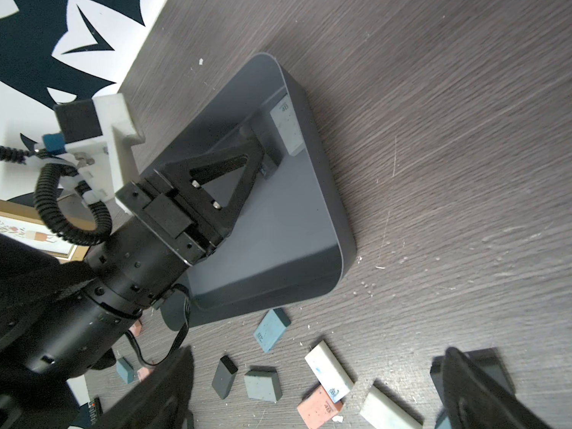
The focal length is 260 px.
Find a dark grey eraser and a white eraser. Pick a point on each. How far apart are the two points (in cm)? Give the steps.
Dark grey eraser: at (227, 369), depth ≈ 31.5 cm
White eraser: at (336, 381), depth ≈ 22.9 cm
Gap across the image ≈ 13.5 cm
Depth gap = 31.5 - 22.9 = 8.6 cm
Straight-line distance = √(gap across the image² + depth gap²) = √(13.5² + 8.6²) = 16.0 cm
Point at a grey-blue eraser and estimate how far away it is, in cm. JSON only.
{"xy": [275, 323], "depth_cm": 26.4}
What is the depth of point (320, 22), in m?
0.222
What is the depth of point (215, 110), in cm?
24.5
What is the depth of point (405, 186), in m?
0.193
